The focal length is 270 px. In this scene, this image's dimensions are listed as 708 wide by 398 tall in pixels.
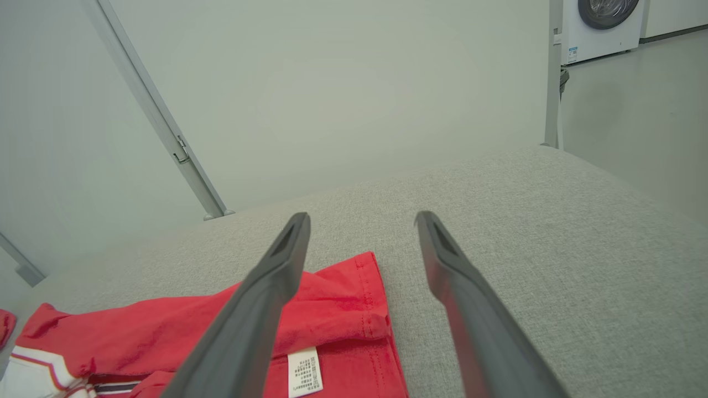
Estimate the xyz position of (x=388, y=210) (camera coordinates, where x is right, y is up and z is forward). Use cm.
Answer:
(4.2, -1.4, 34.0)

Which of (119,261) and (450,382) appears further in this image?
(119,261)

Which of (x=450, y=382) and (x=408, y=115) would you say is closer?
(x=450, y=382)

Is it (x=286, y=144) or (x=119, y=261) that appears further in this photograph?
(x=286, y=144)

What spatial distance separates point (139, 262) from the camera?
40.9 cm

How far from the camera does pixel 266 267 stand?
78mm

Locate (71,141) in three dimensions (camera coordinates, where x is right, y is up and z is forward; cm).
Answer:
(-79.3, 16.2, 72.7)

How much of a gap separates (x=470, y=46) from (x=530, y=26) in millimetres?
116

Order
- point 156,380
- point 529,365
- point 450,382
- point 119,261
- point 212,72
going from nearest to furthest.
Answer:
point 529,365 → point 450,382 → point 156,380 → point 119,261 → point 212,72

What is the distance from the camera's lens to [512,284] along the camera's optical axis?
0.208 m

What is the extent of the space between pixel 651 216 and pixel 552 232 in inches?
3.52

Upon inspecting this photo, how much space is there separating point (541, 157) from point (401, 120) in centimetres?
33.6

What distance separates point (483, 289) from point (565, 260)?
0.199 m

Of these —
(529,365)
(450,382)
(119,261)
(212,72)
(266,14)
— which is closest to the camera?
(529,365)

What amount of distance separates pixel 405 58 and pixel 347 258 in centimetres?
48.6

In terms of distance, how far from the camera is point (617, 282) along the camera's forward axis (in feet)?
0.619

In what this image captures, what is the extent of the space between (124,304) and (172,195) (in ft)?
1.860

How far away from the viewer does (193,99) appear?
66.4cm

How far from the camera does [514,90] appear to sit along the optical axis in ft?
1.936

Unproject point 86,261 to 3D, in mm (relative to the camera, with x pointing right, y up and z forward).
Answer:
(-507, -117, 495)

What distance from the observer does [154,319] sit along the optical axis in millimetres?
238

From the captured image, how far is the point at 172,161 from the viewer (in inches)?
29.39

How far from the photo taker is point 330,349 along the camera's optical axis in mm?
196
